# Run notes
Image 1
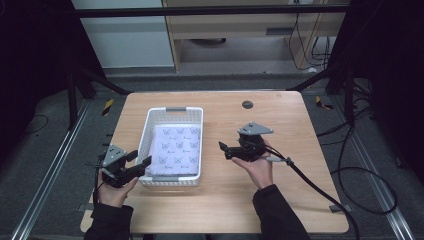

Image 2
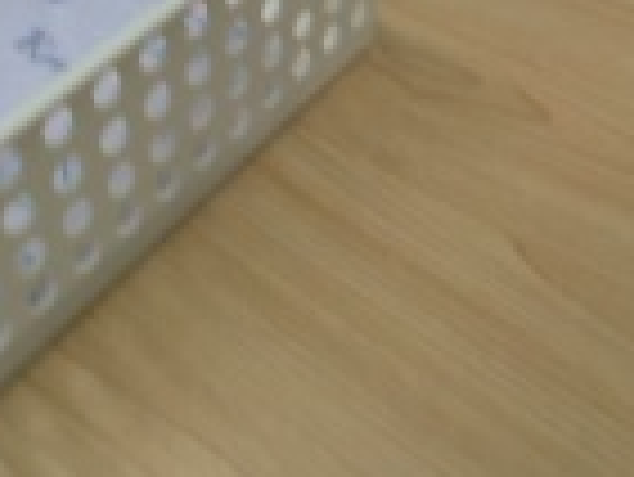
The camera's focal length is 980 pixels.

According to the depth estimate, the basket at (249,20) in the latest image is 24.0cm from the camera.
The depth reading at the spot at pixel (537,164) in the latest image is 29.2cm.
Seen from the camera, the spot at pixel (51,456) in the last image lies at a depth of 23.2cm.
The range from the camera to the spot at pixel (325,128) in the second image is 30.0cm.
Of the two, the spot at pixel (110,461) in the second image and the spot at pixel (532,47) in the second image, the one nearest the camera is the spot at pixel (110,461) in the second image.
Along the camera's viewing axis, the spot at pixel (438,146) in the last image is 29.6cm out.
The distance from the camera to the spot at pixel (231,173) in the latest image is 28.8cm.
